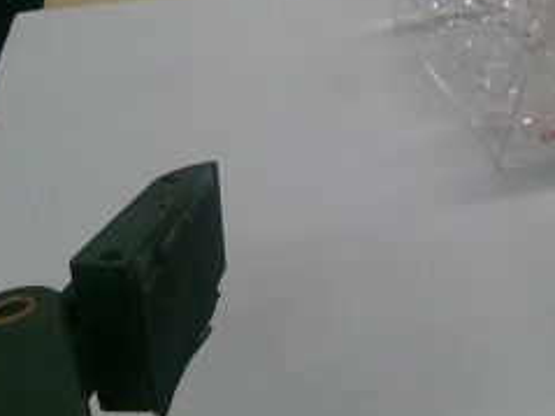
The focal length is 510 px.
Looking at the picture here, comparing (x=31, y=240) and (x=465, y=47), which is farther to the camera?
(x=465, y=47)

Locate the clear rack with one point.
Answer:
(542, 47)

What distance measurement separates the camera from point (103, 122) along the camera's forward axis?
294 millimetres

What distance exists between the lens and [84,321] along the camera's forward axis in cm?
7.0

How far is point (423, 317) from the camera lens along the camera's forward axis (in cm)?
19.8

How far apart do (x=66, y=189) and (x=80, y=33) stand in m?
0.153

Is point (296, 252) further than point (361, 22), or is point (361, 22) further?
point (361, 22)

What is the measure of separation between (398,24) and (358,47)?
38 mm

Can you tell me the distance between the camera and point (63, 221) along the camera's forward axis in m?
0.246

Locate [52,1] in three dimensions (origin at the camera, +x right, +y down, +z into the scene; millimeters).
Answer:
(-184, -172, 438)

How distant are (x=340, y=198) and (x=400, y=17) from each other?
17.1 centimetres

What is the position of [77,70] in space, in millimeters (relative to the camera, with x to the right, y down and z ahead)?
(-122, -86, 330)

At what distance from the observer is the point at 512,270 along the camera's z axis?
20.9cm

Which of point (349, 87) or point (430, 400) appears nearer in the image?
point (430, 400)

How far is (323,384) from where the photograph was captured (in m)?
0.184

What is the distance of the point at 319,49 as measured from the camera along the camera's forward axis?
1.091 ft

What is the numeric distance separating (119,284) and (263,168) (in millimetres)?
195

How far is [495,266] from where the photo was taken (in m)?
0.210
